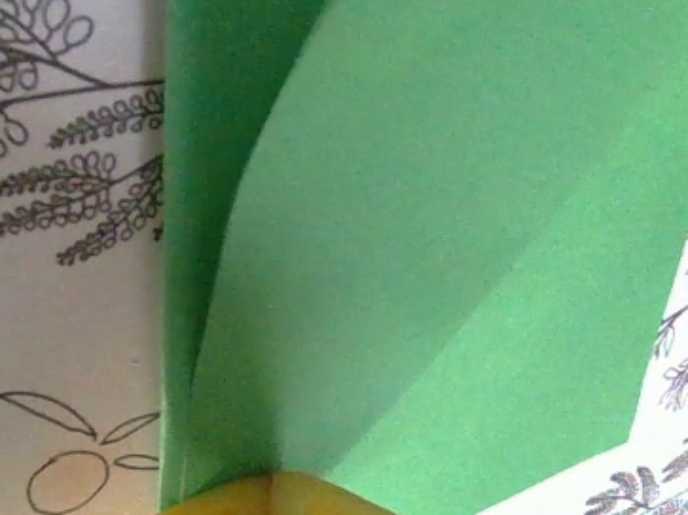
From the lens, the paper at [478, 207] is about 9 centimetres away.
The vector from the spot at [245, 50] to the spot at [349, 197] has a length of 2 centimetres.
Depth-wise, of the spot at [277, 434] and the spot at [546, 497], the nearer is the spot at [277, 434].
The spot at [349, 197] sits 8 centimetres from the camera.
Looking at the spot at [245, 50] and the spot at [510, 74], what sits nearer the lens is the spot at [245, 50].
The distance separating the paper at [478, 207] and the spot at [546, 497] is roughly 7 centimetres.
